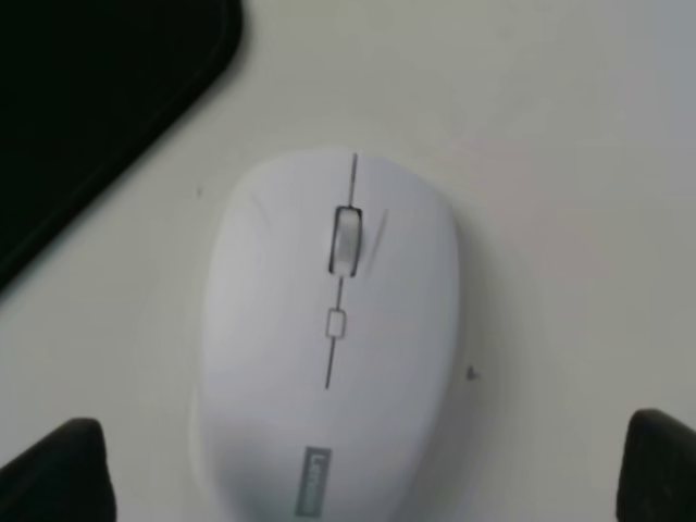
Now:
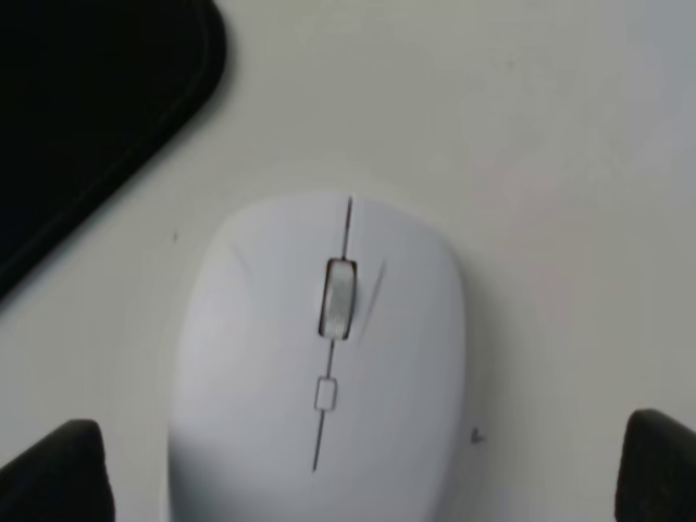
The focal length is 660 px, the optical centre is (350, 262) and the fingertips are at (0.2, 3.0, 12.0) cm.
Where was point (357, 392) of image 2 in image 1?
[364, 324]
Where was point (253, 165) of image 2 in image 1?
[268, 128]
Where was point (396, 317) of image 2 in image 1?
[398, 258]
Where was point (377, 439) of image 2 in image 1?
[382, 366]
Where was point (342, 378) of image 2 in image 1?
[350, 311]
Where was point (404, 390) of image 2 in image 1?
[405, 323]
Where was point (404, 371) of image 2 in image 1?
[405, 306]
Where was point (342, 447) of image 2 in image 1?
[350, 372]
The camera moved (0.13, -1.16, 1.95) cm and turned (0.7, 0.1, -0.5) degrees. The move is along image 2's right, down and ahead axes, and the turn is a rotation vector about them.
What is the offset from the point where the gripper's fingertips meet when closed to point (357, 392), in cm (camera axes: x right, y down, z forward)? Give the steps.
Same point in image 1: (364, 324)
Lens distortion: small
With the camera's turn undone = (364, 324) rotated by (-0.7, -0.1, 0.5) degrees = (362, 332)
Disparity in y = 332 - 392 = -60 px
Pixels from centre = 332 - 262 = 70 px
Depth = (focal length * move down - pixels from centre * move ahead) / disparity = (660 * (-1.16) - 70 * 1.95) / (-60) = (-765.6 - 136.5) / (-60) = -902.1 / (-60) = 15.0 cm
Right of the camera = (x - centre x) * depth / focal length = (357 - 350) * 15.0 / 660 = 0.2 cm
Down from the camera = (y - centre y) * depth / focal length = (392 - 262) * 15.0 / 660 = 3.0 cm
From the fingertips = (right, down, depth) - fingertips = (0.2, 3.0, 15.0) - (0.2, 3.0, 12.0) = (0.0, 0.0, 3.0) cm
Between the fingers? no
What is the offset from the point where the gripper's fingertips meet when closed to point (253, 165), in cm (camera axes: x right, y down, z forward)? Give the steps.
Same point in image 1: (268, 128)
Lens distortion: small
With the camera's turn undone = (268, 128) rotated by (-0.7, -0.1, 0.5) degrees = (268, 136)
Disparity in y = 136 - 165 = -29 px
Pixels from centre = 136 - 262 = -126 px
Depth = (focal length * move down - pixels from centre * move ahead) / disparity = (660 * (-1.16) - (-126) * 1.95) / (-29) = (-765.6 - (-245.7)) / (-29) = -519.9 / (-29) = 17.9 cm
Right of the camera = (x - centre x) * depth / focal length = (253 - 350) * 17.9 / 660 = -2.6 cm
Down from the camera = (y - centre y) * depth / focal length = (165 - 262) * 17.9 / 660 = -2.6 cm
From the fingertips = (right, down, depth) - fingertips = (-2.6, -2.6, 17.9) - (0.2, 3.0, 12.0) = (-2.8, -5.6, 5.9) cm
Between the fingers? no
